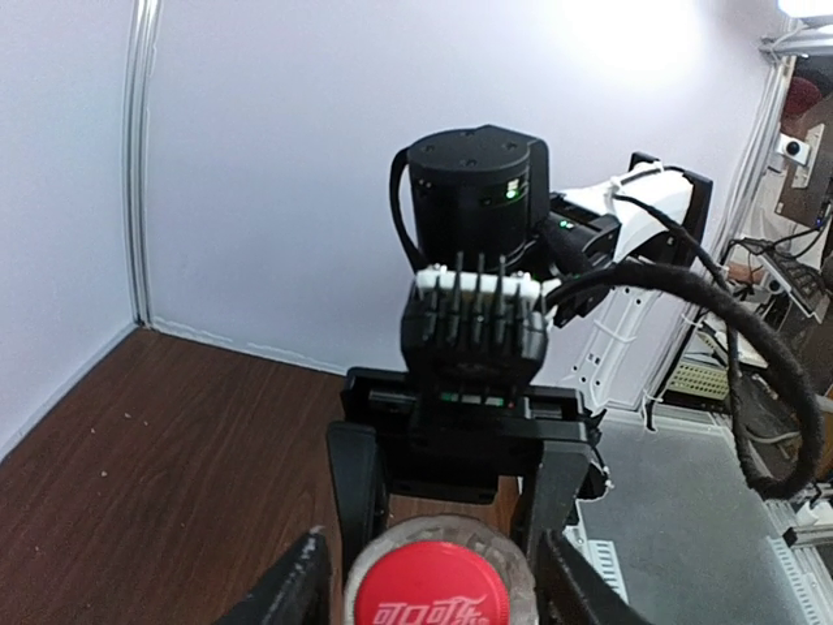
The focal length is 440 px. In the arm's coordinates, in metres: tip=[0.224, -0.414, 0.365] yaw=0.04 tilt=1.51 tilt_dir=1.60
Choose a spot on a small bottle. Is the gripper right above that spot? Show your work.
Small bottle: at (440, 569)
Going straight down, the gripper lands at: (432, 553)
Offset right in the picture ~ -0.002 m
Offset up in the picture ~ -0.015 m
Picture right, in the arm's axes = (cos(yaw), sin(yaw)) = (cos(0.04), sin(0.04)) = (0.999, 0.040)
Picture up, in the arm's axes = (-sin(yaw), cos(yaw)) = (-0.040, 0.999)
Move = offset right * picture right + offset up * picture up = -0.002 * (0.999, 0.040) + (-0.015) * (-0.040, 0.999) = (-0.001, -0.015) m
New position = tip + move = (0.224, -0.414) + (-0.001, -0.015) = (0.223, -0.429) m
Distance to move = sqrt((-0.001)**2 + (-0.015)**2) = 0.015 m
Lined up (within 0.02 m)? 0.015 < 0.02, so yes
